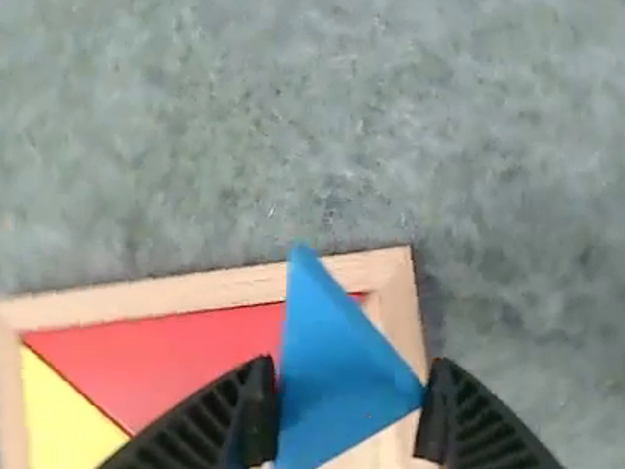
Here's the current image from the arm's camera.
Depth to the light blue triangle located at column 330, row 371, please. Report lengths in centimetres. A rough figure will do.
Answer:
It's roughly 12 centimetres from the lens.
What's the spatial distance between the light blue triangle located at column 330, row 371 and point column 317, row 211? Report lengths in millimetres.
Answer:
Roughly 80 millimetres in a straight line.
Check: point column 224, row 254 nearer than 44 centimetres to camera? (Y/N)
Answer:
Y.
